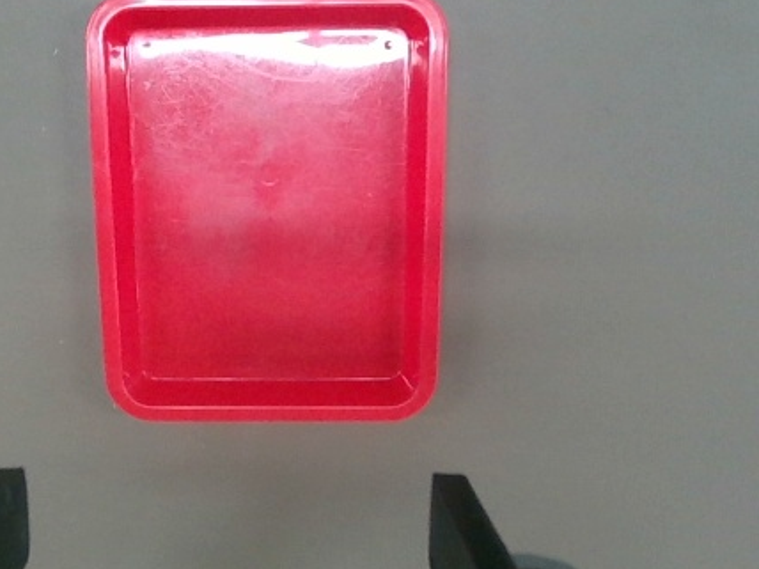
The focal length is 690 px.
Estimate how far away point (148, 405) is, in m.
0.55
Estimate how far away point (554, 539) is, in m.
0.60
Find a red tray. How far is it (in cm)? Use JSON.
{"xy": [270, 121], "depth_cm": 53.7}
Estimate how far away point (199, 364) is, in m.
0.57
